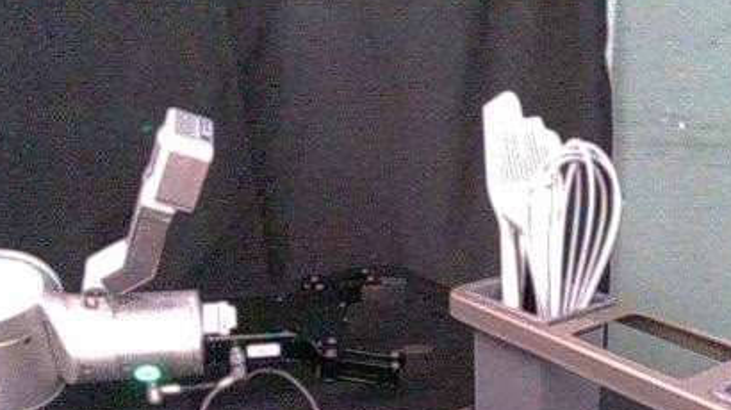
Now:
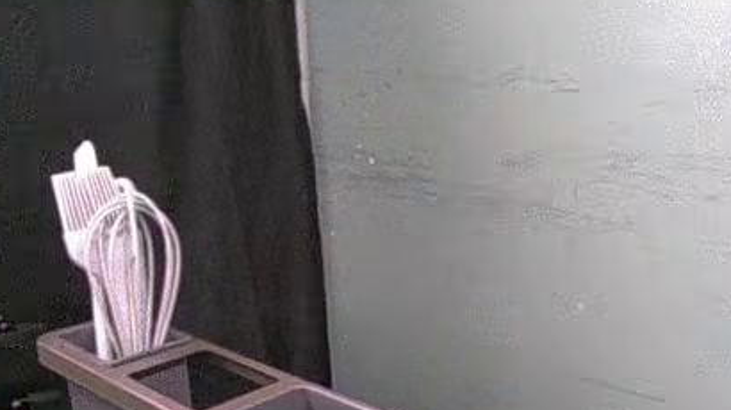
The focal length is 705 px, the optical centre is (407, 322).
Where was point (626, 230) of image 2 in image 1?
out of view
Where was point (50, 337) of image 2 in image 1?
[464, 291]
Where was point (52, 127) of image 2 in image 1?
[368, 91]
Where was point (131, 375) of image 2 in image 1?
[574, 334]
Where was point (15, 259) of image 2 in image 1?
[325, 217]
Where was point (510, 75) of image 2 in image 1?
out of view
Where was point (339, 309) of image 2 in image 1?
[624, 283]
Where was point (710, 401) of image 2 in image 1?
out of view
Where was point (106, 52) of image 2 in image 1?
[422, 16]
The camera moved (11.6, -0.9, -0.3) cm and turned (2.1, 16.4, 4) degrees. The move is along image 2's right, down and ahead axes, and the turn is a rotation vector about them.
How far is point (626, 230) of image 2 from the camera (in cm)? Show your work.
Same point in image 1: out of view, so can't triangulate
Depth by eye ~ 75.1 cm
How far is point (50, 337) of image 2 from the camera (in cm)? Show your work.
Same point in image 1: (464, 291)
Lens distortion: small
With the camera's turn undone = (464, 291) rotated by (-2.1, -16.4, -4) degrees = (259, 320)
Disparity in x = 259 - 50 = 209 px
Pixels from centre = 259 - 407 = -148 px
Depth = (focal length * move right - pixels from centre * move ahead) / disparity = (705 * 11.6 - (-148) * (-0.3)) / 209 = (8178 - 44.4) / 209 = 8133.6 / 209 = 38.9 cm
